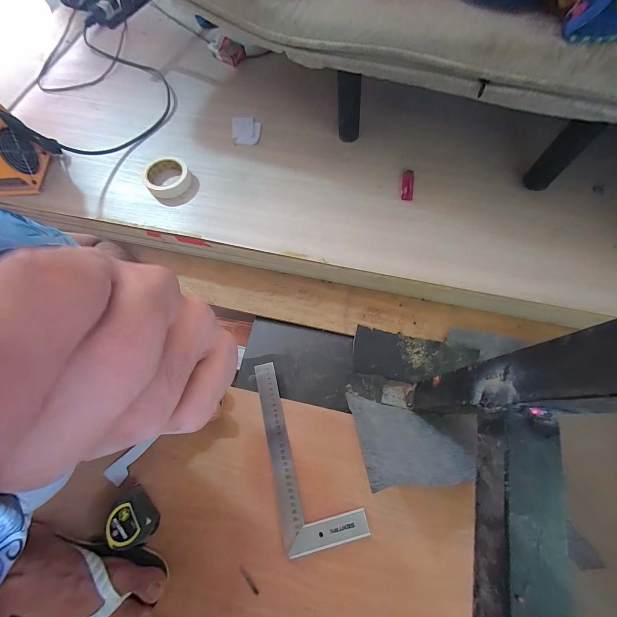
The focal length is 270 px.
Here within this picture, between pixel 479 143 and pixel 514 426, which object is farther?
pixel 479 143

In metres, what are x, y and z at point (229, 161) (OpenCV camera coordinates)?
(-0.189, -0.353, 0.647)

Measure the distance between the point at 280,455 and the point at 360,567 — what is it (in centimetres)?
20.0

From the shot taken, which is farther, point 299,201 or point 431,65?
point 299,201

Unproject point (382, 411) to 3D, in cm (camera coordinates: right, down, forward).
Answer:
(13.9, 19.3, 50.9)

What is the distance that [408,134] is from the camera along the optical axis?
1.952 feet

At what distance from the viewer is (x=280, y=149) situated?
667mm

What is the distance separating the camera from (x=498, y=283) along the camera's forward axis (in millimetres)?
515

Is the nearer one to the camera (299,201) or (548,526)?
(548,526)

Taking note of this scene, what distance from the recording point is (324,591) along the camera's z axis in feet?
1.341

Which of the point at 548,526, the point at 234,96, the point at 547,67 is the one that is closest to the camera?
the point at 548,526

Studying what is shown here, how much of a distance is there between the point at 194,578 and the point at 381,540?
0.300m

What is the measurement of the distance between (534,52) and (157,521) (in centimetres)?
88.7

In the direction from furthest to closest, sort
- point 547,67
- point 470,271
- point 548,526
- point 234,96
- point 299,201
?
point 234,96
point 299,201
point 470,271
point 547,67
point 548,526

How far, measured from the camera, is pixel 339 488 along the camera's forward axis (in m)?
0.458

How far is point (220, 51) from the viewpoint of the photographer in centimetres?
75.6

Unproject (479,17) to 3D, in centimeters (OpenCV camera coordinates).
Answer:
(24.9, -42.4, 39.4)

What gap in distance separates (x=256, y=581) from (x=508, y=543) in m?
0.386

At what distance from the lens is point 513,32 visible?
1.234 ft

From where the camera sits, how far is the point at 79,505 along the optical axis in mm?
461

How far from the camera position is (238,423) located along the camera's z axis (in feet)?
1.641

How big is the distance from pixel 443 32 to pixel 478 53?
6.4 centimetres

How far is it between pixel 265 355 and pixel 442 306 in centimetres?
39.7
